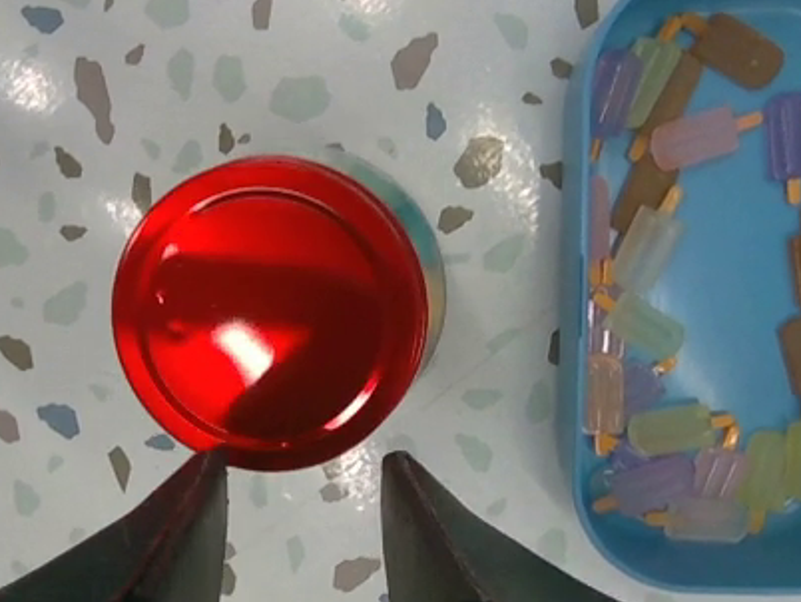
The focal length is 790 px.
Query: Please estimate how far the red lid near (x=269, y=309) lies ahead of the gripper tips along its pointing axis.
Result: 26 millimeters
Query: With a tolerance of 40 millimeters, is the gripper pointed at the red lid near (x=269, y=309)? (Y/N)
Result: Y
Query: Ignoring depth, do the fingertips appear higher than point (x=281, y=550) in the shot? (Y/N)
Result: Y
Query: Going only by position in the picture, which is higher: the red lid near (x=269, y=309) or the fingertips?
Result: the red lid near (x=269, y=309)
